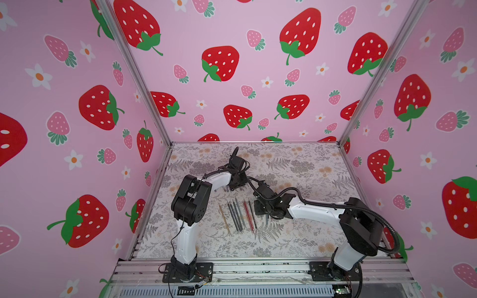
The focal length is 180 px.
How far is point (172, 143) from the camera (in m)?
1.270
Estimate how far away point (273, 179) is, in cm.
105.4
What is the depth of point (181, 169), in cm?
110.3
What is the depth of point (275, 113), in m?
1.106
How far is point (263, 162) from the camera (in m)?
1.135
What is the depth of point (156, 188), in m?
1.057
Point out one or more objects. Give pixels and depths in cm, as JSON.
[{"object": "yellow pencil", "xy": [221, 208], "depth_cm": 94.1}, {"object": "red pencil", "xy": [251, 224], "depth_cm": 88.7}, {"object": "aluminium frame rail base", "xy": [134, 277], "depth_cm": 75.8}]
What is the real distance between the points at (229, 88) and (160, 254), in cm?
86.9
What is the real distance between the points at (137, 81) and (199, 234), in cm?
81.1
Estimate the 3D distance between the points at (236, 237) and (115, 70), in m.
0.904
